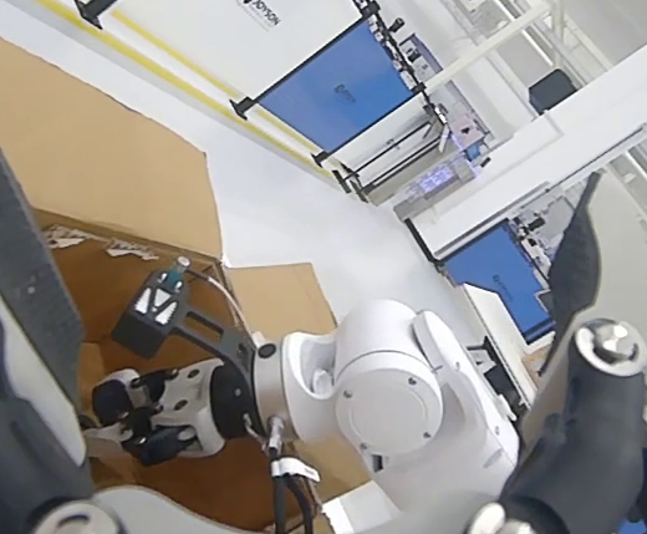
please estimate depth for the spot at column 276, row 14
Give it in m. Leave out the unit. 3.146
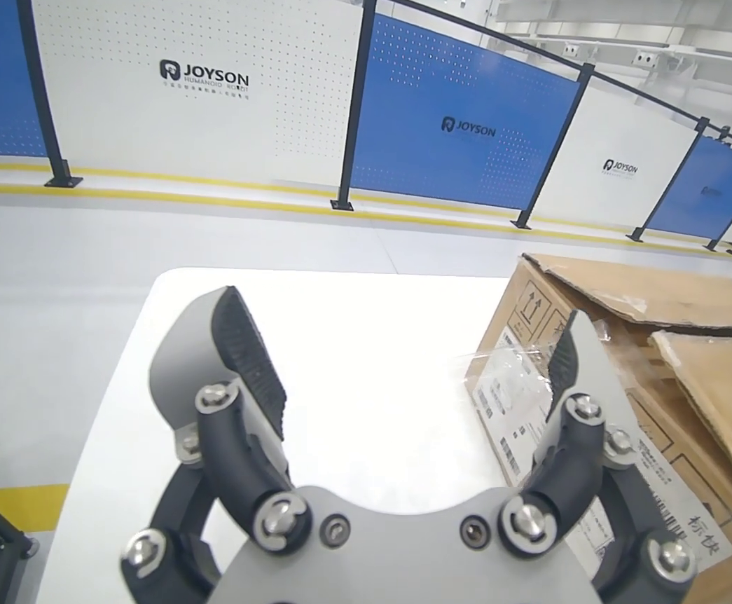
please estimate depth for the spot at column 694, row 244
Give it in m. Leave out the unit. 3.146
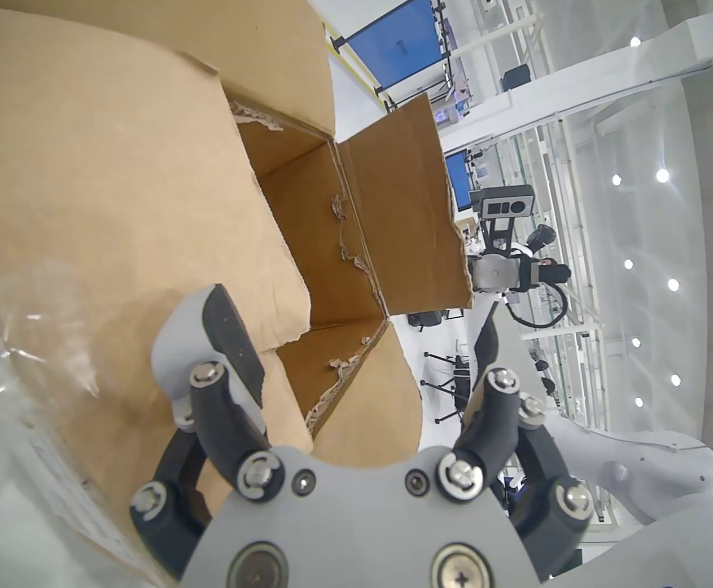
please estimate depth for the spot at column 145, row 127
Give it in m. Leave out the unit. 0.116
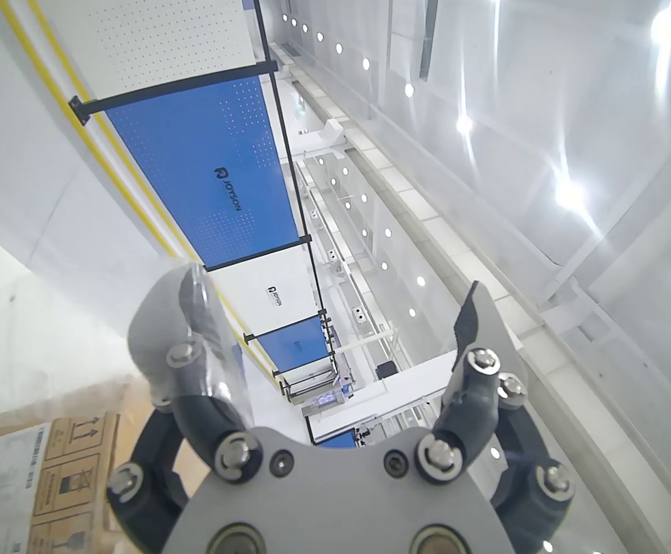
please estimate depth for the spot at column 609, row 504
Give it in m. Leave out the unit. 4.848
